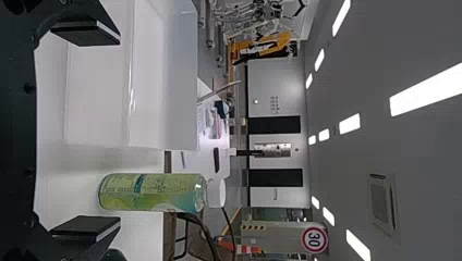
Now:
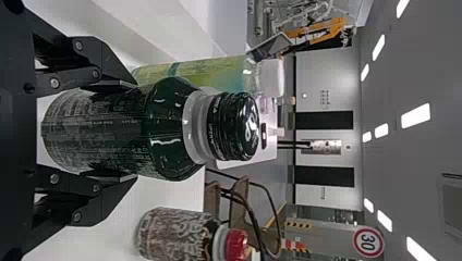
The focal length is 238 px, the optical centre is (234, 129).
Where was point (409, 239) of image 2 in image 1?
[348, 232]
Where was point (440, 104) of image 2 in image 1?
[369, 115]
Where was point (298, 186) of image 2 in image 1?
[252, 189]
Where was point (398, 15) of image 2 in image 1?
[333, 34]
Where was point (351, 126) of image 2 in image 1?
[298, 130]
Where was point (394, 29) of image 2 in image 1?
[331, 46]
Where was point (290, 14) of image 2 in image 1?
[240, 27]
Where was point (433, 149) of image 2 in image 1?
[363, 153]
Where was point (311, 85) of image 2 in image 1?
[261, 92]
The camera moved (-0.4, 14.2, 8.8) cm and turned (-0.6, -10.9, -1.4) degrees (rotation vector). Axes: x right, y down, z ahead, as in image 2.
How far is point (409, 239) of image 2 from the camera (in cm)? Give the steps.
Match in image 1: (348, 232)
Lens distortion: small
With the camera's turn undone = (348, 232) rotated by (0.6, 10.9, 1.4) degrees = (406, 245)
Disparity in y = 245 - 239 = 6 px, too small to triangulate
Estimated depth: about 433.1 cm
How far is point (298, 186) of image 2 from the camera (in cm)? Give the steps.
Match in image 1: (252, 189)
Lens distortion: small
With the camera's turn undone = (252, 189) rotated by (0.6, 10.9, 1.4) degrees = (297, 189)
Disparity in y = 189 - 186 = 3 px, too small to triangulate
Estimated depth: about 939.8 cm
